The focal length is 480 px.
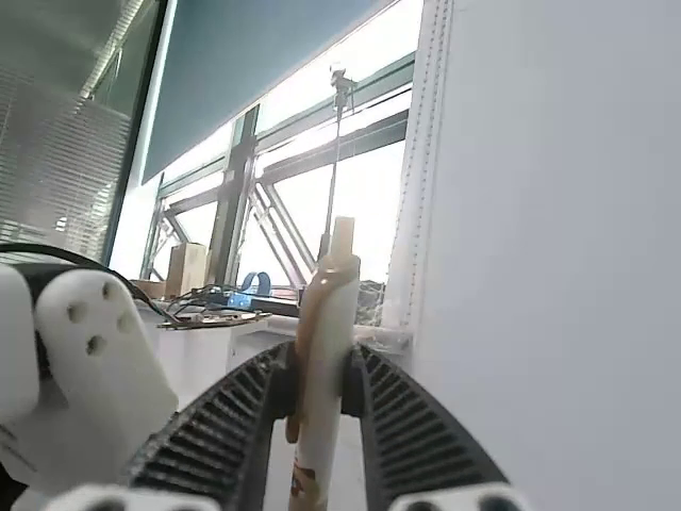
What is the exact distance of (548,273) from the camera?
1.592 feet

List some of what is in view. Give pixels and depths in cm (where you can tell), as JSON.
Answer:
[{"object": "bright window", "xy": [299, 192]}, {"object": "white wall", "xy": [553, 267], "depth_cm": 48.2}]

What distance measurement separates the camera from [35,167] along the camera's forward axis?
2.008 m

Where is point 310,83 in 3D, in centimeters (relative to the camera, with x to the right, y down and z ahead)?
(-9.8, -42.3, 117.8)

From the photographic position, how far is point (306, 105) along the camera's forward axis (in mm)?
1188

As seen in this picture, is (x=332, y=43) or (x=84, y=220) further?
(x=84, y=220)

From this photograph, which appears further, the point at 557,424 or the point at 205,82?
the point at 205,82

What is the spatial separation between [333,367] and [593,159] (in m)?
0.446

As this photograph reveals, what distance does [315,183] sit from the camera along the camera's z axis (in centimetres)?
110.2

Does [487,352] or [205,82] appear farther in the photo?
[205,82]

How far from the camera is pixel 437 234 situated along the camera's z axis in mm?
612

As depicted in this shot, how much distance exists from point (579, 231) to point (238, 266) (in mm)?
996

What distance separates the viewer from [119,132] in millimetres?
2120

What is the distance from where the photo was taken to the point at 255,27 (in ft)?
3.626

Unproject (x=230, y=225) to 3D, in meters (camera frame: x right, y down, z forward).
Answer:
(-0.352, -0.091, 1.409)

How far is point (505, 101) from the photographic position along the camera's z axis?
0.575 meters

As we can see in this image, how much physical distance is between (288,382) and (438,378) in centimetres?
46.9

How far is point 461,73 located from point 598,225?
294 mm
